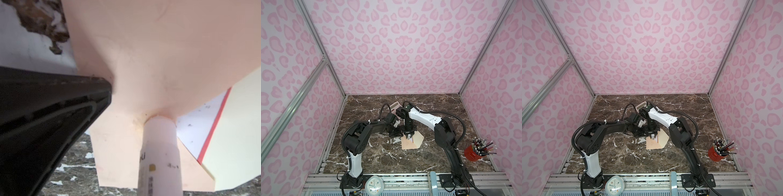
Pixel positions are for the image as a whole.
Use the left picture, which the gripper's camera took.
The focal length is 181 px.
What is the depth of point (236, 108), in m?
0.117
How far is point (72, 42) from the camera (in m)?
0.094
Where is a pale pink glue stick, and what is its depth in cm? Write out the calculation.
Location: (159, 170)
Edge pixels: (137, 190), (182, 187)
Size in pixels = sqrt((182 - 137)^2 + (190 - 187)^2) = 45 px
Real size ≈ 2.3 cm
Depth = focal length * real size / size in pixels = 181 * 2.3 / 45 = 9.3 cm
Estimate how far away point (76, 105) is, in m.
0.085
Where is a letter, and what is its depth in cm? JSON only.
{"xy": [198, 130], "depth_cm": 13.0}
